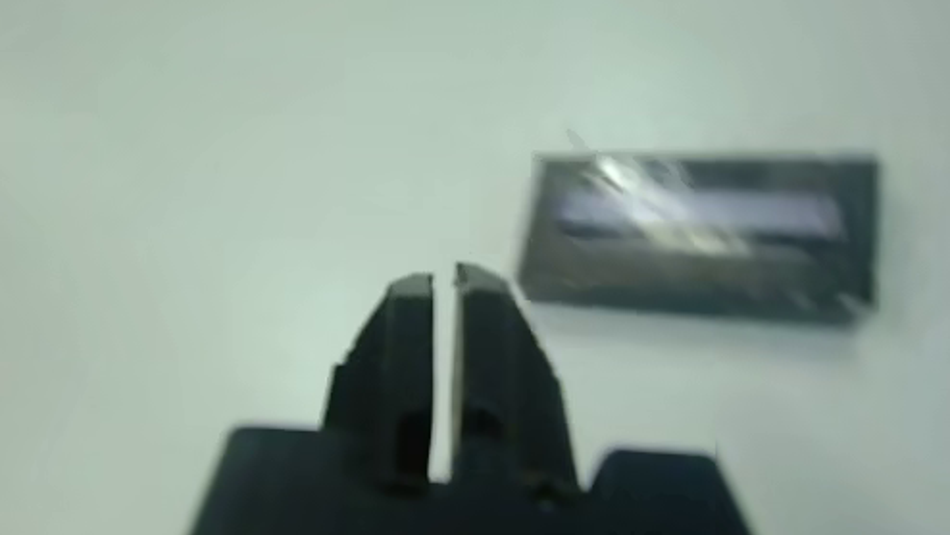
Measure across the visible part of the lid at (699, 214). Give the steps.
True size: about 5.5 cm
Endpoints: (696, 314), (701, 156)
Apparent size = sqrt((701 - 696)^2 + (314 - 156)^2) = 158 px
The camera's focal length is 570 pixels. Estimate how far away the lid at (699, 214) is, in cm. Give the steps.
Depth = focal length * true size / apparent size = 570 * 5.5 / 158 = 19.8 cm
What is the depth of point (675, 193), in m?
0.200
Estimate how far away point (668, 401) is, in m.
0.204
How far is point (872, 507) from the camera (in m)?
0.176
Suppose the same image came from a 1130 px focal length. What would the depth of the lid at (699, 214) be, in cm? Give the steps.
Depth = focal length * true size / apparent size = 1130 * 5.5 / 158 = 39.3 cm
